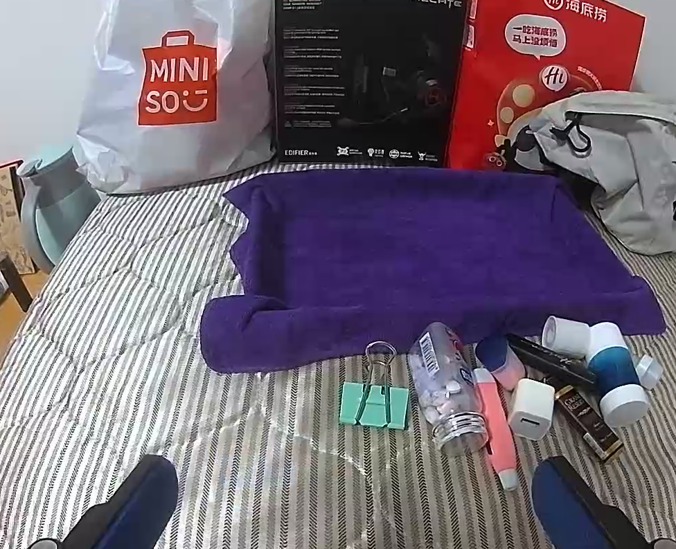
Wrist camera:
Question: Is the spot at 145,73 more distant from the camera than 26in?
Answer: no

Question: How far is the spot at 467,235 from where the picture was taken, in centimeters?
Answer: 40.9cm

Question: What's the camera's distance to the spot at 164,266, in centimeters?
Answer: 38.0cm

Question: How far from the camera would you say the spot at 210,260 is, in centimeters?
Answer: 38.4cm

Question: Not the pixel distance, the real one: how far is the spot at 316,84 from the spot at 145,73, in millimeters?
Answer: 195mm

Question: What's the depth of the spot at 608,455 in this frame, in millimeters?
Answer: 218mm

